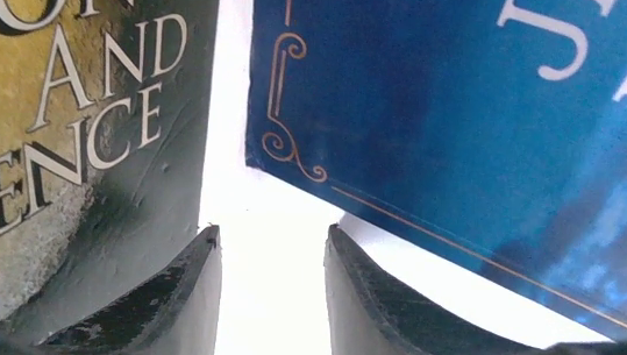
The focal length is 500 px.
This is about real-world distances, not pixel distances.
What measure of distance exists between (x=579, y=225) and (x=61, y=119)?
0.312ft

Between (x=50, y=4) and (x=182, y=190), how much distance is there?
0.255ft

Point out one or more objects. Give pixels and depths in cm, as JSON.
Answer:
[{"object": "blue book", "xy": [503, 73], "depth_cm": 8.1}]

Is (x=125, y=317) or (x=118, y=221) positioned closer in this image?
(x=125, y=317)

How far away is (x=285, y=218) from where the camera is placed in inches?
6.11

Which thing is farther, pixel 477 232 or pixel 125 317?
pixel 477 232

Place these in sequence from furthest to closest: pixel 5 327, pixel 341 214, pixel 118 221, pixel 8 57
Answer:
pixel 341 214 → pixel 118 221 → pixel 5 327 → pixel 8 57

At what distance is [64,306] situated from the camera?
0.112 m

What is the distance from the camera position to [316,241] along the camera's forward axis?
155 mm

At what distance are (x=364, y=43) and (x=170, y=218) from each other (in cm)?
8.6

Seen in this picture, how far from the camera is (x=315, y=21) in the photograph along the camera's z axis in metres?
0.092

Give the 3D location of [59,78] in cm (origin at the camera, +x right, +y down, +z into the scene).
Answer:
(-4.5, -1.8, 8.7)

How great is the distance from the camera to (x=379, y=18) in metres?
0.086

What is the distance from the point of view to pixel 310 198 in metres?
0.149

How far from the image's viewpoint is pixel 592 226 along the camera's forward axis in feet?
0.290

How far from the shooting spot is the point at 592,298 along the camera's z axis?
0.097 meters

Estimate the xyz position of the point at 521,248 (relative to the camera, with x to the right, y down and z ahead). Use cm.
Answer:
(3.9, 1.4, 9.8)

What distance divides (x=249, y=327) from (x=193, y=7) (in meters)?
0.115
